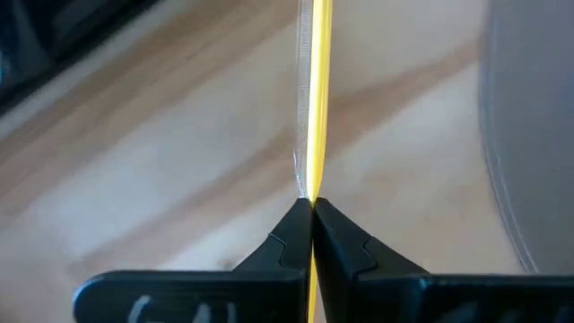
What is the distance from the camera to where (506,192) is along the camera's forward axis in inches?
5.02

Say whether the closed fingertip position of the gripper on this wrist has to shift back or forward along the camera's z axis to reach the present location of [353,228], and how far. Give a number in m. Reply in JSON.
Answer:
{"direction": "back", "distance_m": 0.029}

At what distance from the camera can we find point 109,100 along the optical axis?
0.13 metres

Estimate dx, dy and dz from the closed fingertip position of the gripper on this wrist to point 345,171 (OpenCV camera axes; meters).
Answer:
(0.015, -0.016, 0.019)

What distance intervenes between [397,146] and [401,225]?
1.40 inches

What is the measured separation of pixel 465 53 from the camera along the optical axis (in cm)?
12.1

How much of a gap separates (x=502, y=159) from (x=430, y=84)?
0.151ft

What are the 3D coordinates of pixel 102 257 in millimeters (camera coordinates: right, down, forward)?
(-87, 43, 135)

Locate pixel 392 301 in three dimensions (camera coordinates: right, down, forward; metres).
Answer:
(0.016, 0.021, 0.045)

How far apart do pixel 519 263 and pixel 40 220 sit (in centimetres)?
22.1

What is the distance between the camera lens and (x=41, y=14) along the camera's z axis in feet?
0.37

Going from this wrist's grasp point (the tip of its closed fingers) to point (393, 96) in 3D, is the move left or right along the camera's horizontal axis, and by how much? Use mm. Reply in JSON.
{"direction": "right", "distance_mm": 34}

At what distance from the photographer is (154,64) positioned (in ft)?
0.41

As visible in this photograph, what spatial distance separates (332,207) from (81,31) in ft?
0.40

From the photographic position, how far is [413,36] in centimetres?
12.1

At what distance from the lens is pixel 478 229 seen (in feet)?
0.43

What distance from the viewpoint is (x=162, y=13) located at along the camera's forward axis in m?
0.12

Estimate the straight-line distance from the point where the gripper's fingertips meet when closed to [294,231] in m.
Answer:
0.03

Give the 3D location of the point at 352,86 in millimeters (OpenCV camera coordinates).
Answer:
(27, -33, 124)

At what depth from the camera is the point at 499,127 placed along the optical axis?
124mm

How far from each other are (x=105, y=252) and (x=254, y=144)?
0.09m
